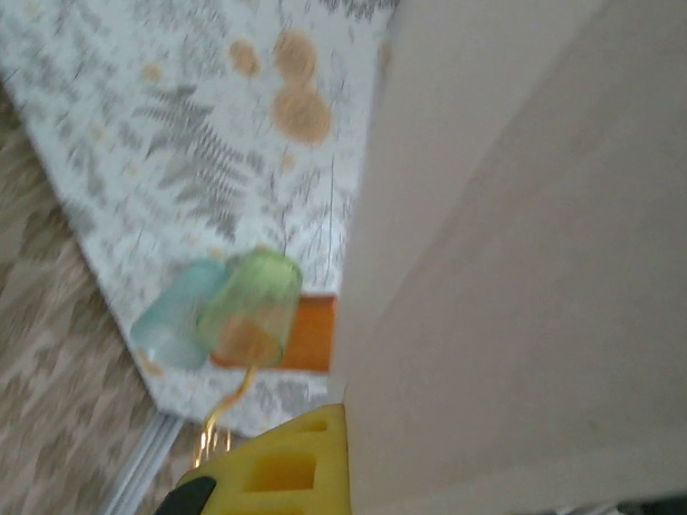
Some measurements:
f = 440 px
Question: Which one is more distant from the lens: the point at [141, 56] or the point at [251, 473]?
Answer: the point at [141, 56]

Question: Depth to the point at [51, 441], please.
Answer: approximately 568 mm

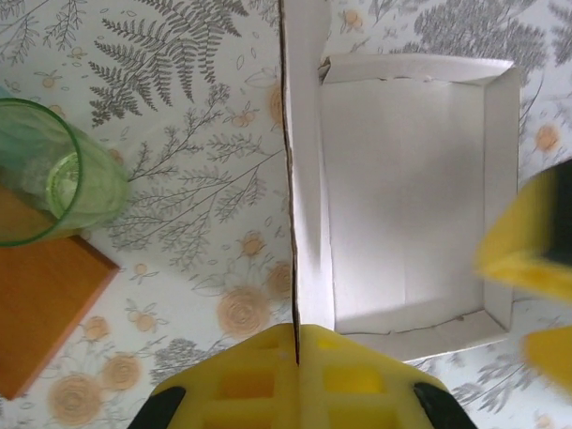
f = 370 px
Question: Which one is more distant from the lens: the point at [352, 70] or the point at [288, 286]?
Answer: the point at [288, 286]

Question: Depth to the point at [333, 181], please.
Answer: approximately 262 mm

